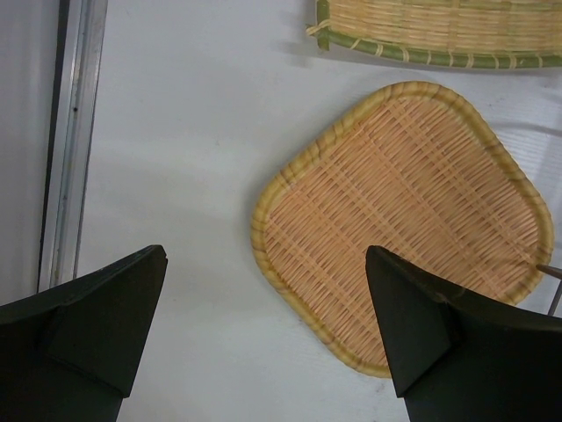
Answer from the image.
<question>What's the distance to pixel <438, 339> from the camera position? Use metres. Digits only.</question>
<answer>0.083</answer>
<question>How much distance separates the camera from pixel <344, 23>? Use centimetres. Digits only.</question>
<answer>24.2</answer>
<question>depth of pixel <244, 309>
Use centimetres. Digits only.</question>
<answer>29.5</answer>
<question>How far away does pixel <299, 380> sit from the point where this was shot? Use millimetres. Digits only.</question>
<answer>304</answer>
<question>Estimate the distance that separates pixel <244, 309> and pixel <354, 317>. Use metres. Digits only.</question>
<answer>0.092</answer>
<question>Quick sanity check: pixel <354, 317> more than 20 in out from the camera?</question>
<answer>no</answer>
